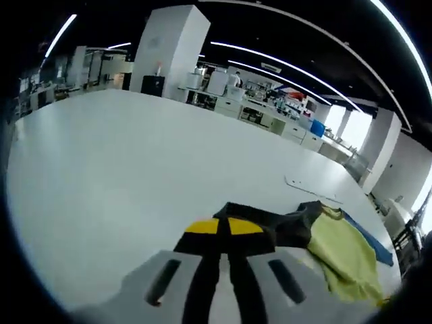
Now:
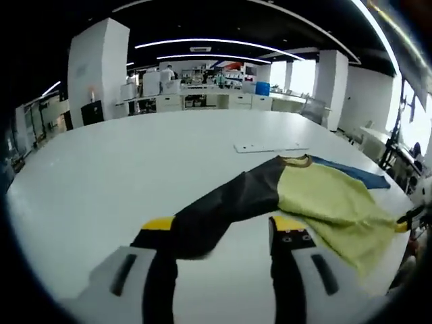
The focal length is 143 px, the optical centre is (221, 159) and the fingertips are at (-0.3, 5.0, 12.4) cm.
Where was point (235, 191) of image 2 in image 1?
[278, 219]
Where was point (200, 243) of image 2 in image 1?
[243, 254]
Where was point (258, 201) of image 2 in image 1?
[293, 235]
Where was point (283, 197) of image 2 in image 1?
[313, 240]
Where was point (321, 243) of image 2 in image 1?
[325, 288]
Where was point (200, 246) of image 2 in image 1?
[242, 257]
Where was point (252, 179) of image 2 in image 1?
[294, 214]
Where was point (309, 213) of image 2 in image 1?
[326, 260]
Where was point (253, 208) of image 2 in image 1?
[288, 239]
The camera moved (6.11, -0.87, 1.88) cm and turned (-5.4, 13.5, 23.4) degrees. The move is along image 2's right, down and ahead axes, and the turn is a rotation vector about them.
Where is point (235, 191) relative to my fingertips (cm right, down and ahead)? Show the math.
Same point in image 1: (278, 219)
Lens distortion: too large to triangulate
Depth ≈ 28.2 cm
Right of the camera = (x - centre x) * depth / focal length = (235 - 221) * 28.2 / 143 = 2.8 cm
Down from the camera = (y - centre y) * depth / focal length = (191 - 159) * 28.2 / 143 = 6.3 cm
From the fingertips = (right, down, depth) - fingertips = (2.8, 6.3, 28.2) - (-0.3, 5.0, 12.4) = (3.1, 1.3, 15.8) cm
Would the fingertips close on that exact spot? no
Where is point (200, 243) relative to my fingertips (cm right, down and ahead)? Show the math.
Same point in image 1: (243, 254)
Lens distortion: too large to triangulate
Depth ≈ 18.3 cm
Right of the camera ≈ -3.1 cm
Down from the camera ≈ 12.4 cm
From the fingertips = (right, down, depth) - fingertips = (-3.1, 12.4, 18.3) - (-0.3, 5.0, 12.4) = (-2.8, 7.4, 5.9) cm
Would the fingertips close on that exact spot? no
